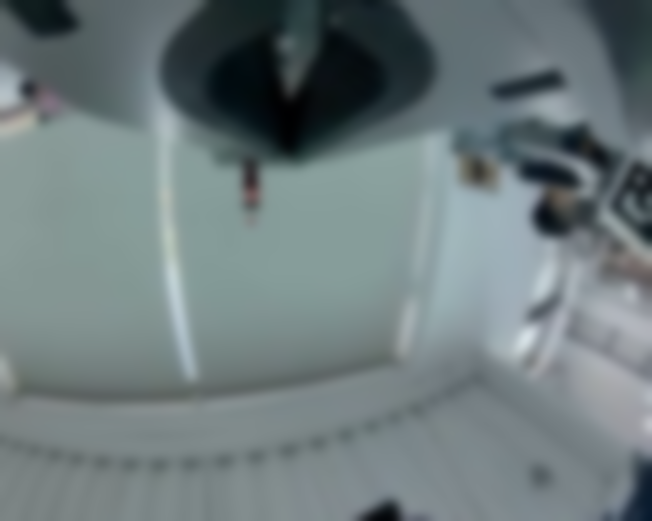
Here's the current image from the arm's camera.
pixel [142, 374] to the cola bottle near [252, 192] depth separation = 0.35 m
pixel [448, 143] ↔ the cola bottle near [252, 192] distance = 1.39 m
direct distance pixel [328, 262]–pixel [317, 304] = 0.29 m
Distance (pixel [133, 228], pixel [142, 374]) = 1.00 m
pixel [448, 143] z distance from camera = 1.40 m
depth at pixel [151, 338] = 1.09 m
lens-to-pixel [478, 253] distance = 1.76 m
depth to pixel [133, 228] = 0.94 m
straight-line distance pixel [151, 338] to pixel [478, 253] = 2.52 m
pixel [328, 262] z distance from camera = 1.45 m
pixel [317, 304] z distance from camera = 1.49 m
